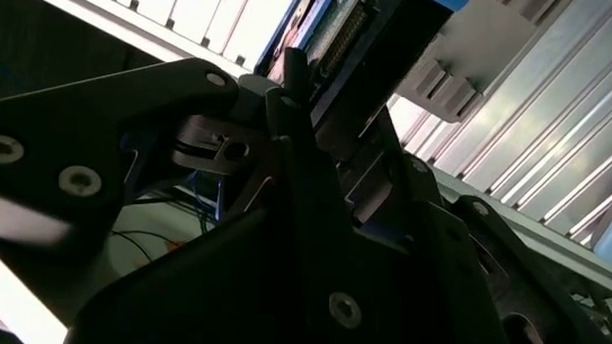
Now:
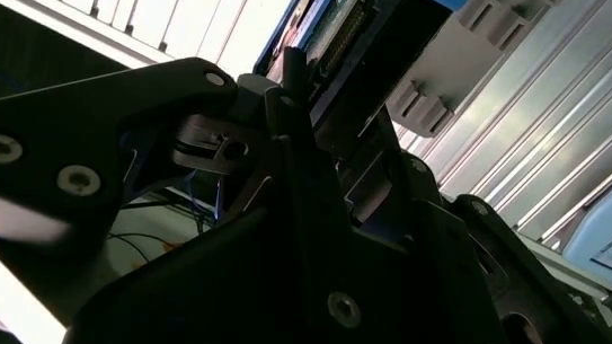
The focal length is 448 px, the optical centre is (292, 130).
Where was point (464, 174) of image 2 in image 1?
[490, 163]
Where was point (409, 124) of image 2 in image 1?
[433, 108]
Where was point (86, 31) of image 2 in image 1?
[88, 5]
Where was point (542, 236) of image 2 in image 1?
[571, 230]
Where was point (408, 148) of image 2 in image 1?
[430, 135]
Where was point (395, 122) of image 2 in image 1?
[417, 106]
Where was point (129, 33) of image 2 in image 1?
[134, 8]
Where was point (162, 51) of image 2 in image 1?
[170, 28]
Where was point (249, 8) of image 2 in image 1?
out of view
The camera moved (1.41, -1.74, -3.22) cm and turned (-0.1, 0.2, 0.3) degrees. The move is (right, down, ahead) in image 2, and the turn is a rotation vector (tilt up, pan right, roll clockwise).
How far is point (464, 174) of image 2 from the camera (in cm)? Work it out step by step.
Match in image 1: (490, 163)
Lens distortion: small
Without the rotation = (490, 163) rotated by (0.1, -0.2, -0.3) degrees = (488, 161)
Disparity in x = 488 − 464 = 24 px
Pixels from centre = 488 − 292 = 196 px
Depth = (focal length × move right − pixels from centre × move ahead) ÷ disparity = (448 × 1.41 − 196 × (-3.22)) ÷ 24 = (631.68 − (-631.12)) ÷ 24 = 1262.8 ÷ 24 = 52.6 cm
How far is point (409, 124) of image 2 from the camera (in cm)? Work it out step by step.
Match in image 1: (433, 108)
Lens distortion: small
Without the rotation = (433, 108) rotated by (0.1, -0.2, -0.3) degrees = (431, 107)
Disparity in x = 431 − 409 = 22 px
Pixels from centre = 431 − 292 = 139 px
Depth = (focal length × move right − pixels from centre × move ahead) ÷ disparity = (448 × 1.41 − 139 × (-3.22)) ÷ 22 = (631.68 − (-447.58)) ÷ 22 = 1079.26 ÷ 22 = 49.1 cm
